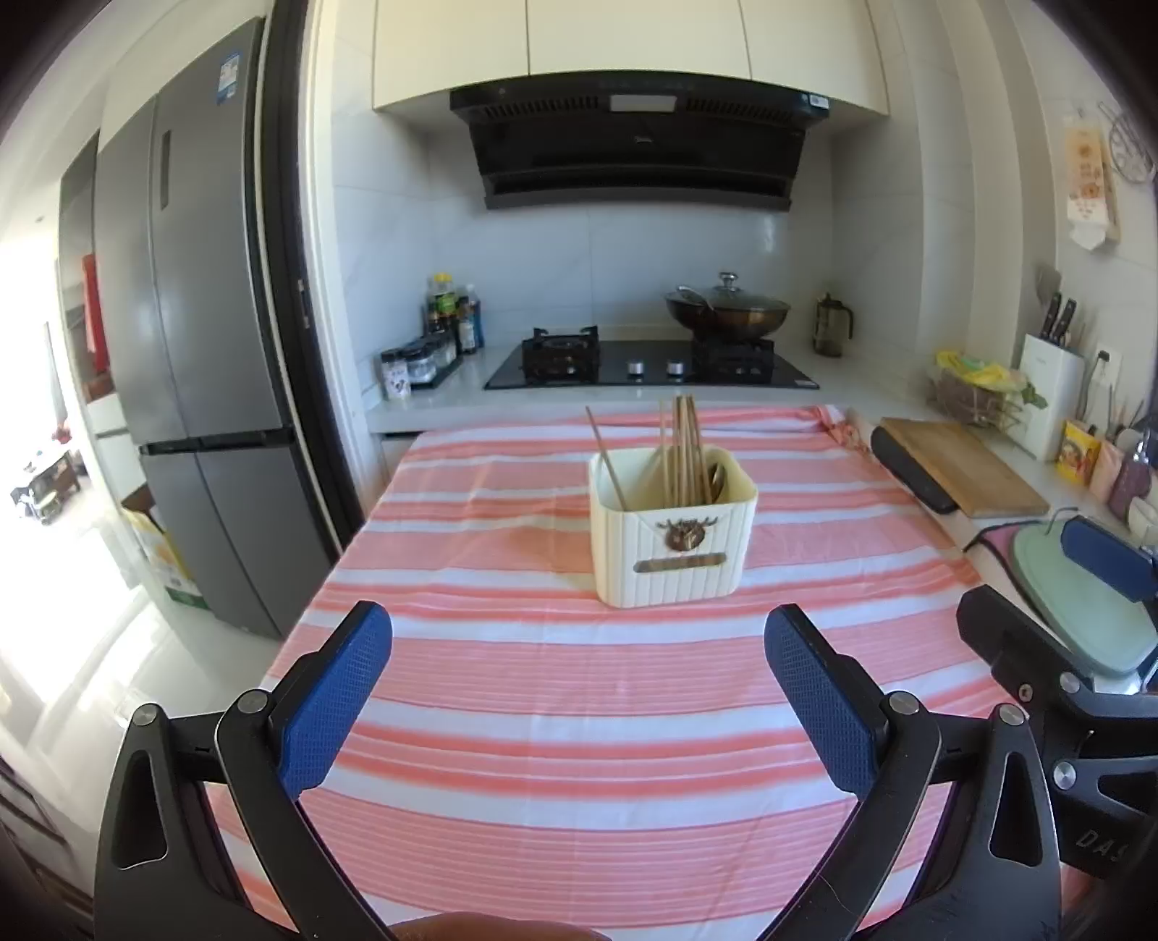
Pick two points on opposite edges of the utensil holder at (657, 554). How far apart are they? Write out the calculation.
True size ≈ 15.8 cm
Edge pixels: (590, 530), (752, 522)
Size in the image = √((752 − 590)² + (530 − 522)²) = 162 px
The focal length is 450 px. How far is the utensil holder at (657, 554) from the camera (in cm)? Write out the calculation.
Depth = focal length × true size ÷ size in the image = 450 × 15.8 ÷ 162 = 43.9 cm
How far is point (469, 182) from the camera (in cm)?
111.1
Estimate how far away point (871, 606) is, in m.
0.41
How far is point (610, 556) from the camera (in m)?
0.42
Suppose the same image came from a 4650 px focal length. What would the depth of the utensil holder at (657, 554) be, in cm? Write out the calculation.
Depth = focal length × true size ÷ size in the image = 4650 × 15.8 ÷ 162 = 453.5 cm
